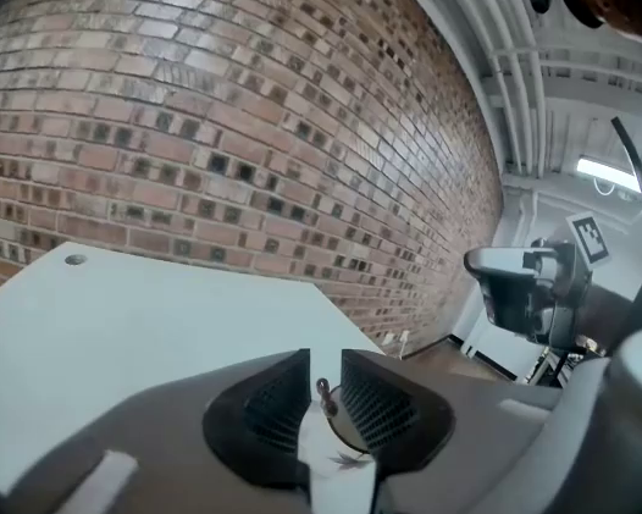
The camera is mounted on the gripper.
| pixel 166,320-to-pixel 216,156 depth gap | 149mm |
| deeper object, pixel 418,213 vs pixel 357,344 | pixel 418,213 |
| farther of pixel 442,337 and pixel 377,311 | pixel 442,337 |
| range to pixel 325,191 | 595mm |
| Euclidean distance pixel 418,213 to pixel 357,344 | 795mm |
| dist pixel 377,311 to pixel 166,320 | 993mm |
